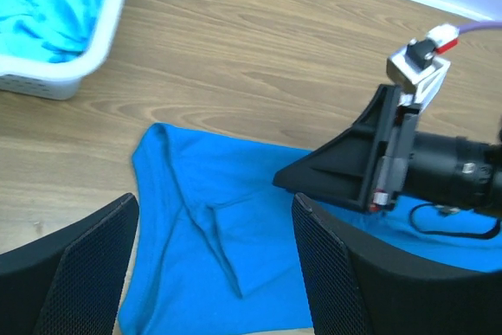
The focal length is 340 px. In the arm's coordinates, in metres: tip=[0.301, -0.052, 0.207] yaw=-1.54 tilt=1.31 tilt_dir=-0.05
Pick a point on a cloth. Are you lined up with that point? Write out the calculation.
Cloth: pixel (26, 3)
Going straight down, the gripper lands at: (162, 258)
Error right in the image ≈ -0.153 m
Error up in the image ≈ 0.224 m
Image right, in the arm's axes = (cos(yaw), sin(yaw)) = (cos(-1.54), sin(-1.54)) = (0.031, -1.000)
Image up, in the arm's axes = (-sin(yaw), cos(yaw)) = (1.000, 0.031)
Move = error right × image right + error up × image up = -0.153 × (0.031, -1.000) + 0.224 × (1.000, 0.031) = (0.219, 0.160) m
Goal = tip + move = (0.301, -0.052) + (0.219, 0.160) = (0.520, 0.108) m
Distance to move = √(0.219² + 0.160²) = 0.271 m
Lined up (within 0.02 m)? 0.271 ≥ 0.02, so no
